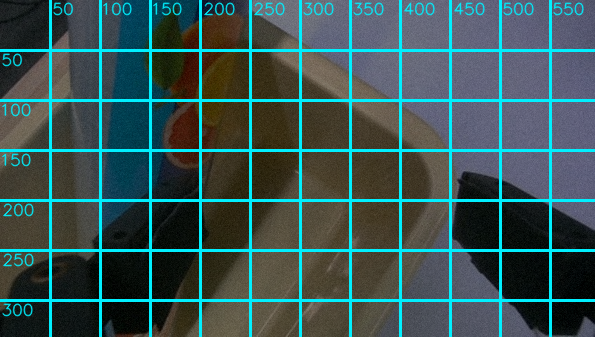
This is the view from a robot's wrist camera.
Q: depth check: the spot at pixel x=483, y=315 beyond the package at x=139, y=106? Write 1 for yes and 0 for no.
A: 1
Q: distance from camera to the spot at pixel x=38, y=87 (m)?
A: 0.294 metres
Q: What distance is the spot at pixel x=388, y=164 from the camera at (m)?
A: 0.155 metres
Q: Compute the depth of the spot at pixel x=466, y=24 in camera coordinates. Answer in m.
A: 0.317 metres
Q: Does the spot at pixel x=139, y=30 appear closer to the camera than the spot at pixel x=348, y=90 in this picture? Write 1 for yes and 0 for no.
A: 1
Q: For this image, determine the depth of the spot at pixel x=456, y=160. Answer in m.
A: 0.288 metres
